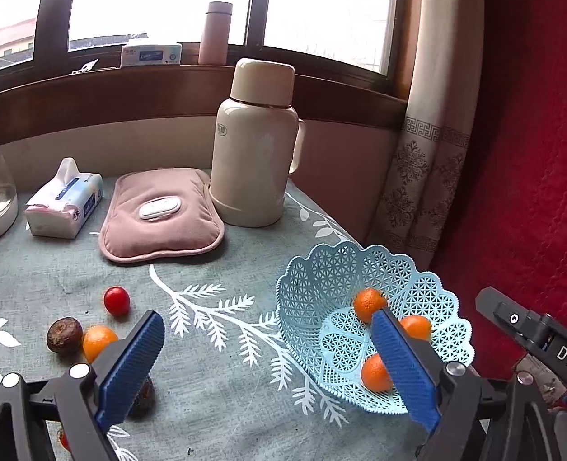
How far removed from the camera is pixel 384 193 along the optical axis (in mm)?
962

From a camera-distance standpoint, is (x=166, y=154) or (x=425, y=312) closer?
(x=425, y=312)

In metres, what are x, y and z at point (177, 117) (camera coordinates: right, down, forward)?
(-0.222, -0.241, 0.528)

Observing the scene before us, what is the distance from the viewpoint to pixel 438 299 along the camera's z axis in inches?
11.49

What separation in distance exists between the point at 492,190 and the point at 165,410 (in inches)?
42.07

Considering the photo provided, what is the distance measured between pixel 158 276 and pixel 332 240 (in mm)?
255

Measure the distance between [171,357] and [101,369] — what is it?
0.583 ft

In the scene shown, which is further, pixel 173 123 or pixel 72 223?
pixel 173 123

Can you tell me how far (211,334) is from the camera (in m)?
0.25

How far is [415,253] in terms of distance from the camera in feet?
3.13

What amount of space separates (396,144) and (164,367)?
3.170 feet

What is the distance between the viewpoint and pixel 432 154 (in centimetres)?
78.1

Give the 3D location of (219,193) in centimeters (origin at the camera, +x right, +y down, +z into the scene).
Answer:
(-9.7, -5.7, 41.5)

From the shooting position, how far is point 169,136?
0.54 metres

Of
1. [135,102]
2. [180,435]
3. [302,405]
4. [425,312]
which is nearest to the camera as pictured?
[180,435]

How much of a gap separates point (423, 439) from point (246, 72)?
46.5cm

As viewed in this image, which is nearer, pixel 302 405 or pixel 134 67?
pixel 302 405

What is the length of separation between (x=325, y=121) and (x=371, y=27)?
0.46 metres

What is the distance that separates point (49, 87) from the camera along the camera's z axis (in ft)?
1.13

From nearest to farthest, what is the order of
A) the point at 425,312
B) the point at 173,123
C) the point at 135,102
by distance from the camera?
the point at 425,312 → the point at 135,102 → the point at 173,123

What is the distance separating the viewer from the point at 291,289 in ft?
0.92

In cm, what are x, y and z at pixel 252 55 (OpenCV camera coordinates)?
(-7.5, -45.5, 62.0)

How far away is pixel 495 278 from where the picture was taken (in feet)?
2.52
